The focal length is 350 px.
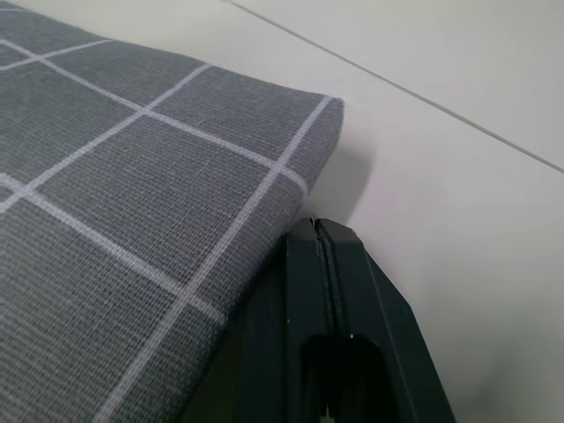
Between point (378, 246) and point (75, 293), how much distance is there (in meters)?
0.076

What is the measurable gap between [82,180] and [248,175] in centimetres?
3.9

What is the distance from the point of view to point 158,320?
2.49 inches

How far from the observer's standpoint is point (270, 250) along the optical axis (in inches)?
3.03

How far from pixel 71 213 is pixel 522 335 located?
0.113 meters

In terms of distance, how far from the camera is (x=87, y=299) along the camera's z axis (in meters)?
0.065

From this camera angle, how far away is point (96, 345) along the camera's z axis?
2.41 inches

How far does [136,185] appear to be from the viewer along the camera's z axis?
7.9 centimetres

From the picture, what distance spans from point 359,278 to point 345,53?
13.2 centimetres

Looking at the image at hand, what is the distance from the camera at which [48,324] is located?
0.063 m

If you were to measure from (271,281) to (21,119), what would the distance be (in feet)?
0.269

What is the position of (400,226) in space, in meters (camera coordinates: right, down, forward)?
(0.037, 0.004, 0.105)

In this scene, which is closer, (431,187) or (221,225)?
(221,225)

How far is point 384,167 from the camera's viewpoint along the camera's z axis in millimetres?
119

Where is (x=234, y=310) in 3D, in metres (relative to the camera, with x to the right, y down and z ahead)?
(-0.009, 0.020, 0.069)

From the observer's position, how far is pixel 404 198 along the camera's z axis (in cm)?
11.2

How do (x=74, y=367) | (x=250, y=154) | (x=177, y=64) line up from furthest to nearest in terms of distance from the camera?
(x=177, y=64) → (x=250, y=154) → (x=74, y=367)

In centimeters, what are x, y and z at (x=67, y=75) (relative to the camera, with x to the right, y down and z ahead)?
(-6.5, -4.2, 10.6)

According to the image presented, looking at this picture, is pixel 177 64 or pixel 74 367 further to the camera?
pixel 177 64

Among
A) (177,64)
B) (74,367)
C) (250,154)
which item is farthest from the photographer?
(177,64)

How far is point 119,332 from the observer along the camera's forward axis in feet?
0.203

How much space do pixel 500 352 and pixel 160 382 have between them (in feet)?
0.263
